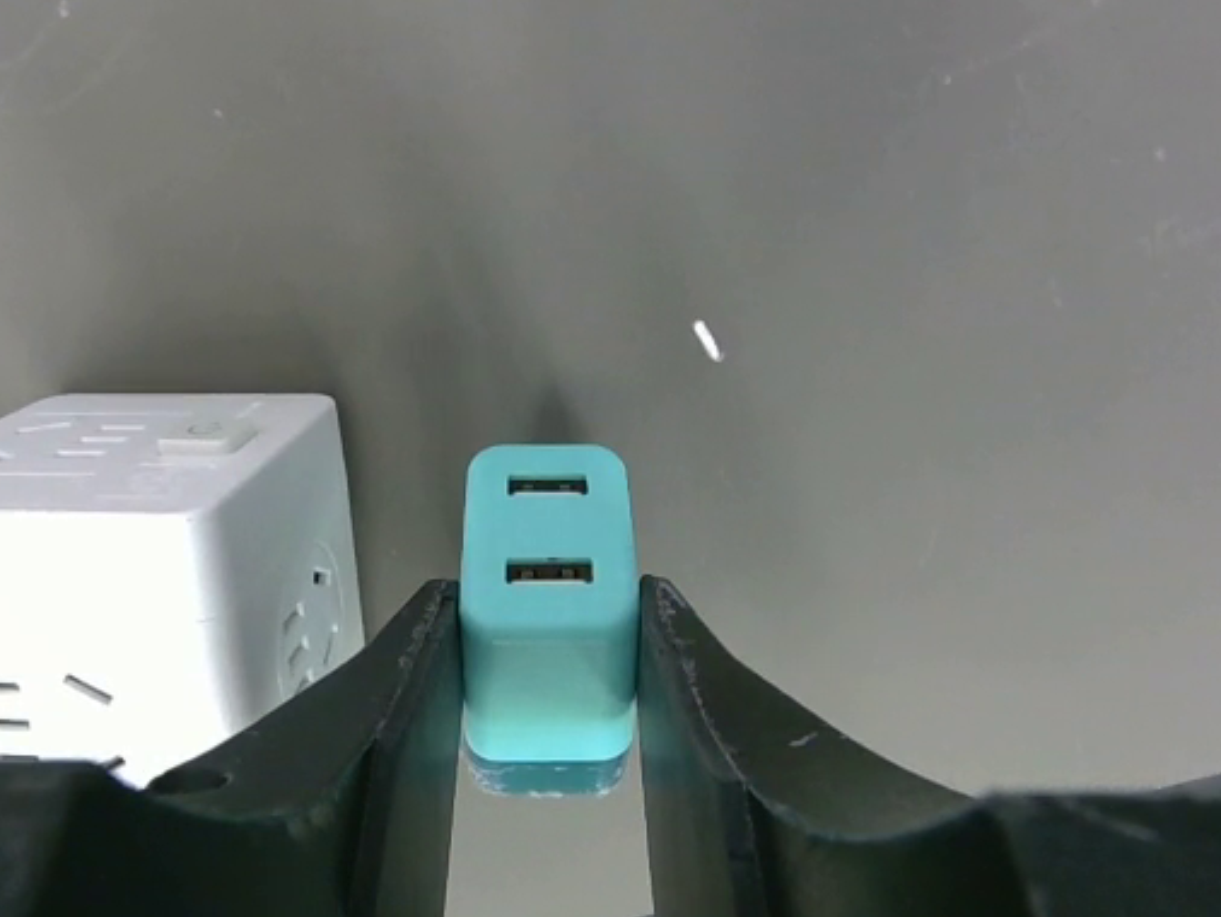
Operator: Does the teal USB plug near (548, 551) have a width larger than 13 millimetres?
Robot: yes
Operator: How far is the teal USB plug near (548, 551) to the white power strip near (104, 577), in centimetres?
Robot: approx 6.1 centimetres
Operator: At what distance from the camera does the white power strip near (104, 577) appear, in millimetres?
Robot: Depth: 129 millimetres.
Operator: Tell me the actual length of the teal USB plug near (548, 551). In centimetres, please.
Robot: Somewhere around 5.0 centimetres.
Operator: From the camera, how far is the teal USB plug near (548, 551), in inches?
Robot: It's 5.2 inches away.
